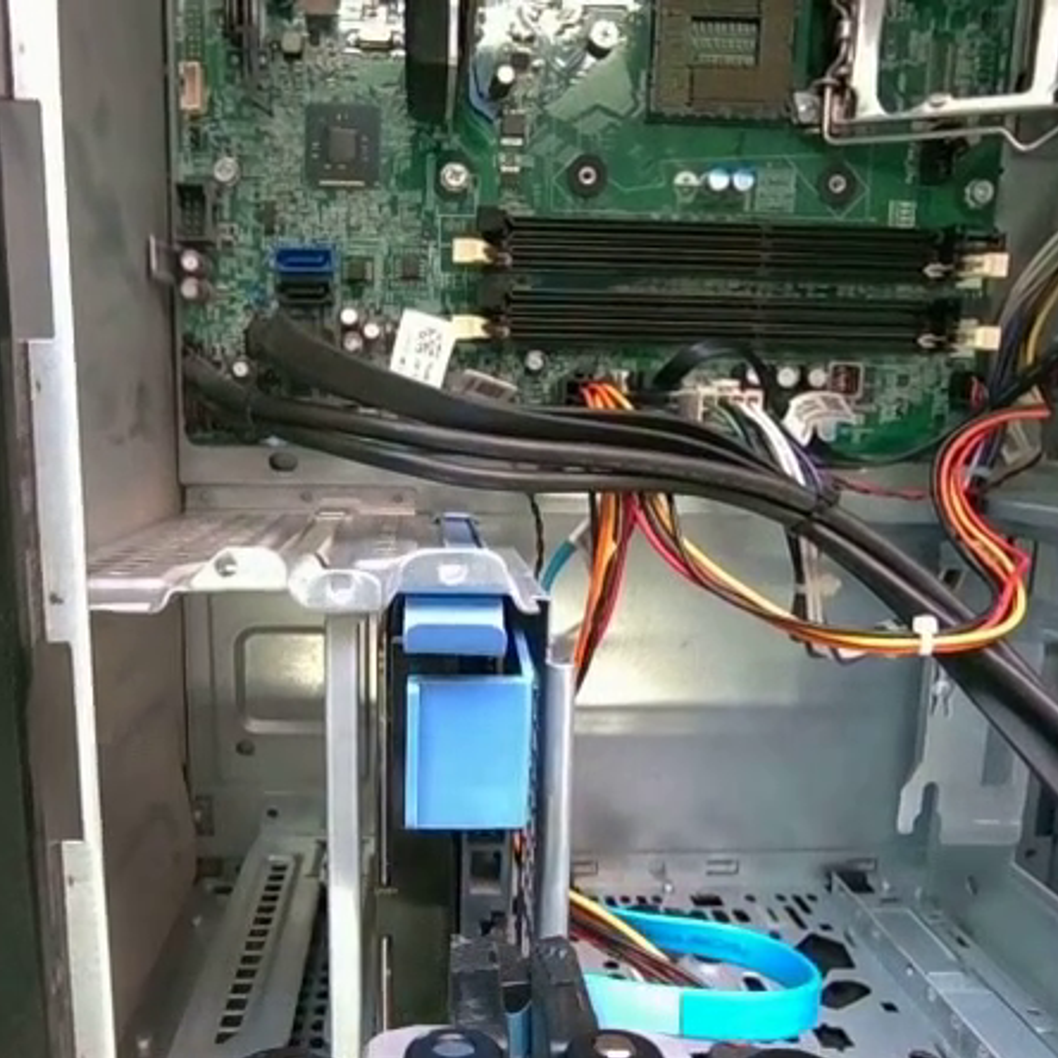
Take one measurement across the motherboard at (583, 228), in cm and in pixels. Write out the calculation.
Actual size ≈ 24.3 cm
Edge pixels: (177, 228), (994, 228)
Size in pixels = 994 - 177 = 817 px
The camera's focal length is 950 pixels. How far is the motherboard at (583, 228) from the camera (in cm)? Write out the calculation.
Depth = focal length · actual size / size in pixels = 950 · 24.3 / 817 = 28.3 cm
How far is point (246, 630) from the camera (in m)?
0.312
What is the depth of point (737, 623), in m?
0.322
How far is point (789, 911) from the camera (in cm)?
31.6
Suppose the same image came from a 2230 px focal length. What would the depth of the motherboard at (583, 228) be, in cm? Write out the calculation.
Depth = focal length · actual size / size in pixels = 2230 · 24.3 / 817 = 66.3 cm
